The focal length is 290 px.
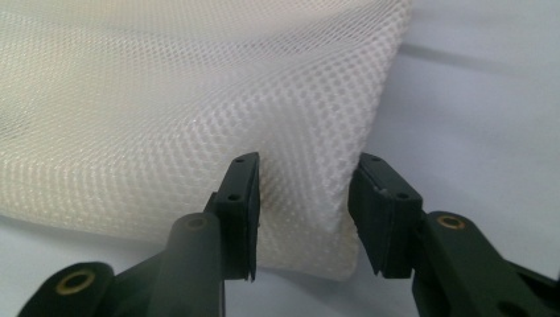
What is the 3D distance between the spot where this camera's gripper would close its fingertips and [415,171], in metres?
0.077

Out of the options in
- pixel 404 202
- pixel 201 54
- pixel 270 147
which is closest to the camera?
pixel 404 202

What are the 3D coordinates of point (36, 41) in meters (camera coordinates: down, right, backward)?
(-0.086, -0.179, -0.210)

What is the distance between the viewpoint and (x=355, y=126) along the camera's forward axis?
9.8 cm

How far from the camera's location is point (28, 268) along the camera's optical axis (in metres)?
0.149

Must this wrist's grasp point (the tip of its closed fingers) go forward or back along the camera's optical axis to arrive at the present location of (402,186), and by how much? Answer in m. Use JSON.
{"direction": "back", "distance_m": 0.036}

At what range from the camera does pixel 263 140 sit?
0.111 meters

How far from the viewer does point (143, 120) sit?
0.154 m

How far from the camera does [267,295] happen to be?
0.136 metres

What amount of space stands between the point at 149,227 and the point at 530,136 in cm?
19.9

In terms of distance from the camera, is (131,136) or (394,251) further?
(131,136)

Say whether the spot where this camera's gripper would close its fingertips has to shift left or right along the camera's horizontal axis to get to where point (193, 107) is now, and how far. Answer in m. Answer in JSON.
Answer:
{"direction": "left", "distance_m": 0.051}

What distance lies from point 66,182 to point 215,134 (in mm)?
74

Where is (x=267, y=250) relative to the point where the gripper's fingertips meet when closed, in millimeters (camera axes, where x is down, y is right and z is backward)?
(30, -14, -2)

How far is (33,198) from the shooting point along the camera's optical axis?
0.432 ft

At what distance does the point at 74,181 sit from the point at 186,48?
0.112m

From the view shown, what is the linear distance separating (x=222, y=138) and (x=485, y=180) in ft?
0.441

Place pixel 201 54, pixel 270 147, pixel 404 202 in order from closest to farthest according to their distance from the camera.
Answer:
pixel 404 202 → pixel 270 147 → pixel 201 54

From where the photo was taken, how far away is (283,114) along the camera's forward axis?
108 mm

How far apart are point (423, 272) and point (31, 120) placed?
215 millimetres

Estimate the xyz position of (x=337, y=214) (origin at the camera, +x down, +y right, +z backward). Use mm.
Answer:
(19, 19, -95)

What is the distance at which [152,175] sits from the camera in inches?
4.68

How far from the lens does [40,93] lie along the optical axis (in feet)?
0.605

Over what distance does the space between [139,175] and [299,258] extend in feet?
0.244

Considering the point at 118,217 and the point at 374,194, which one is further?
the point at 118,217

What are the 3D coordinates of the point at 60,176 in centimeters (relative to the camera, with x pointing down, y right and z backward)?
(0.8, -10.0, -13.0)

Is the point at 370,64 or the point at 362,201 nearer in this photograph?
the point at 362,201
